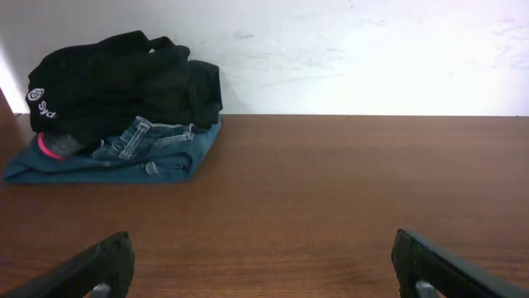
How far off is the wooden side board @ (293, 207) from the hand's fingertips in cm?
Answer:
27.1 centimetres
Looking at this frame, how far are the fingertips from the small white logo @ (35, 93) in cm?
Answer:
41.4 centimetres
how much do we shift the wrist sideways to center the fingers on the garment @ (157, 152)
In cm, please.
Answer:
Left 15.8 centimetres
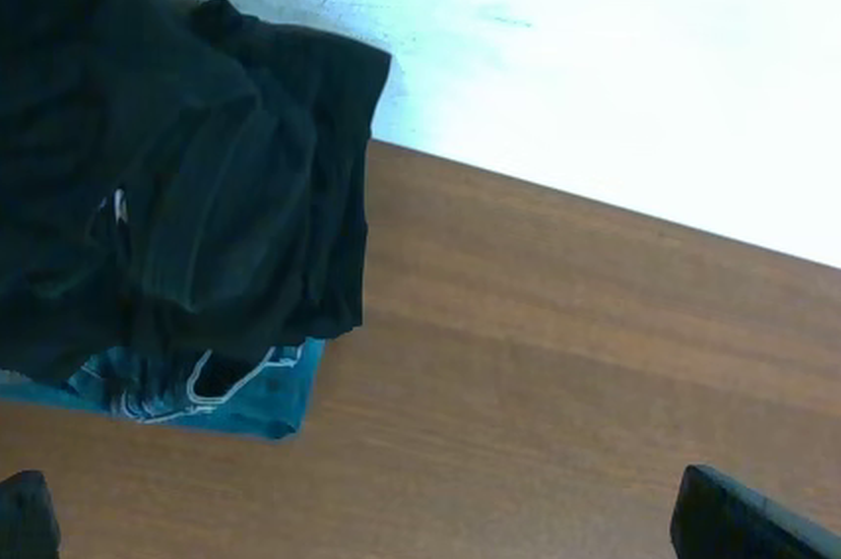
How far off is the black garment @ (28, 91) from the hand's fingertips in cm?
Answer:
27.0 centimetres
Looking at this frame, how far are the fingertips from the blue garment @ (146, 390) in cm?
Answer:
29.9 centimetres
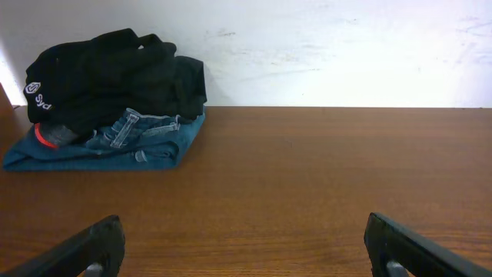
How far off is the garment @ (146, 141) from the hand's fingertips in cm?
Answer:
33.9 centimetres
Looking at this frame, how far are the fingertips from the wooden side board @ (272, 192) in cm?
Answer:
27.1 centimetres
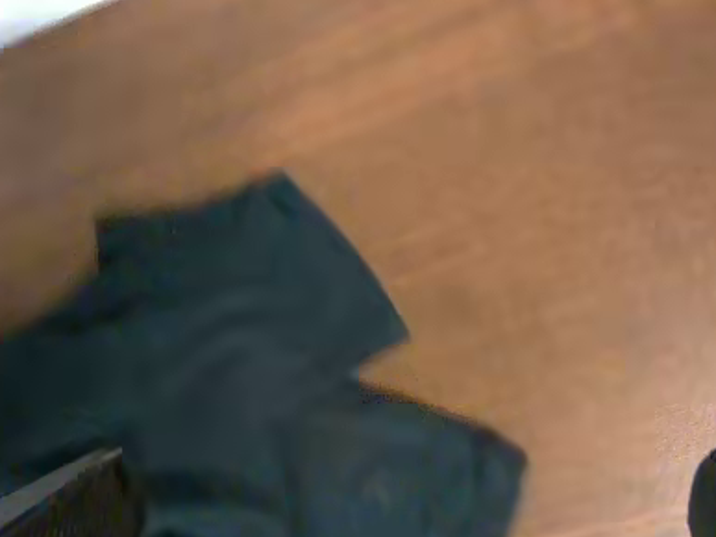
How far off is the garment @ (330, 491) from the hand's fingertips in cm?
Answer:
26.0 centimetres
